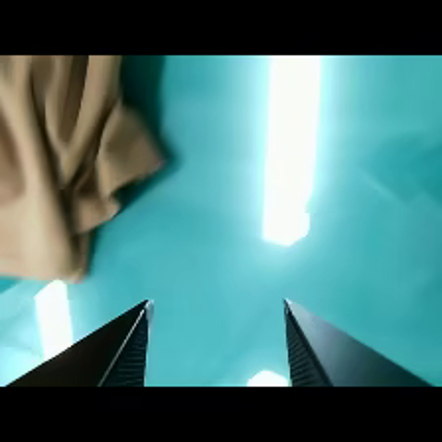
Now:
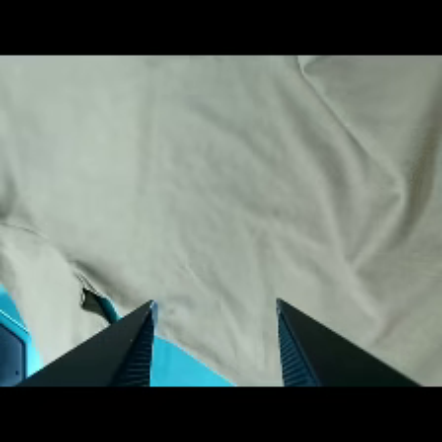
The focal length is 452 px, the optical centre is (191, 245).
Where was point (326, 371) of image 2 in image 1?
on the gripper
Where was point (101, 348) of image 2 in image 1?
on the gripper
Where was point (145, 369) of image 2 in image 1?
on the gripper
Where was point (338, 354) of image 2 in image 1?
on the gripper
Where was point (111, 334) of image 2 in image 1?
on the gripper
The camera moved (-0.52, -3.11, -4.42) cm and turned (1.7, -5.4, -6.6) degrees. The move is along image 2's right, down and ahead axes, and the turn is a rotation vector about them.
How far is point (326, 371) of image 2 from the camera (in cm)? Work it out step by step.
Match in image 1: it moves with the camera, so can't triangulate
Estimated depth ≈ 11.3 cm
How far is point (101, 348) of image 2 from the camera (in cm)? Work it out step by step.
Match in image 1: it moves with the camera, so can't triangulate
Estimated depth ≈ 12.6 cm
